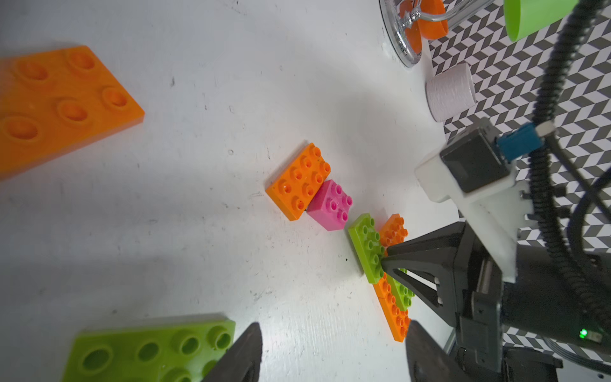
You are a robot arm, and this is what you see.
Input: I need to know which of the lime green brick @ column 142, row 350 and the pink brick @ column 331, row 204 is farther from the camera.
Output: the pink brick
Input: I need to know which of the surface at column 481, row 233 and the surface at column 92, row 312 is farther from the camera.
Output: the surface at column 481, row 233
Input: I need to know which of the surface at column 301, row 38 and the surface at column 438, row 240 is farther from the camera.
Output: the surface at column 301, row 38
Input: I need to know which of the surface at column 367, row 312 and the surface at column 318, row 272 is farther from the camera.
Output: the surface at column 367, row 312
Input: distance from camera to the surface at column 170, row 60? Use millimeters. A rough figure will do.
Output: 127 millimetres
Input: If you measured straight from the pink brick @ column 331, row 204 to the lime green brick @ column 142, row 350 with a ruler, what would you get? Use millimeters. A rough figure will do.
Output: 139 millimetres
